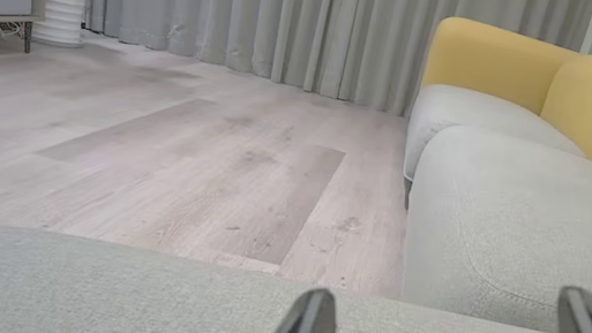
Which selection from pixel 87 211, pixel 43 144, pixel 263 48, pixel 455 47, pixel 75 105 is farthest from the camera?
pixel 263 48

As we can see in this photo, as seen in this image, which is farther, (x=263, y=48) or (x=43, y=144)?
(x=263, y=48)

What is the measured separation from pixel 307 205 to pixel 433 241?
2.960ft

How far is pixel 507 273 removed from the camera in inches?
23.57

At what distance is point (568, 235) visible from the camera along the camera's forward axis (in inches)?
27.53

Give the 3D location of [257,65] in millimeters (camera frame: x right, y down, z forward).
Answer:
(-210, -615, 3795)

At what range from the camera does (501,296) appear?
0.572 meters

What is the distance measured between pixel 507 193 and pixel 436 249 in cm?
21.0

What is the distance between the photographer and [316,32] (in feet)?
12.087

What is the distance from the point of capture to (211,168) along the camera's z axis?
1853mm

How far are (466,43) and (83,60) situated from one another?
1777 mm

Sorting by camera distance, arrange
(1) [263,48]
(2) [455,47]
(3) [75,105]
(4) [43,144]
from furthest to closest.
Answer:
(1) [263,48]
(2) [455,47]
(3) [75,105]
(4) [43,144]

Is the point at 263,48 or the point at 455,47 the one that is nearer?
the point at 455,47

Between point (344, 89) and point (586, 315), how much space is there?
144.83 inches

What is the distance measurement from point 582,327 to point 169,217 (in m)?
1.403

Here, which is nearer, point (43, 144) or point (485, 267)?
point (485, 267)

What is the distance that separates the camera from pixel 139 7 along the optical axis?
3.840m

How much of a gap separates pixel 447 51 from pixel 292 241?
5.520 feet

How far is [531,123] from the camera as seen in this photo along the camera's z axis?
199.9 centimetres

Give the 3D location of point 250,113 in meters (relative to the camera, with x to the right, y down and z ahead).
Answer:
(-0.185, -0.229, 2.722)

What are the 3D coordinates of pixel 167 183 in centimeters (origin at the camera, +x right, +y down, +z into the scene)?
(-33.2, 5.3, 165.5)

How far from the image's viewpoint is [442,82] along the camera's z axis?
2.770 m

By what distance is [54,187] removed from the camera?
1.490m
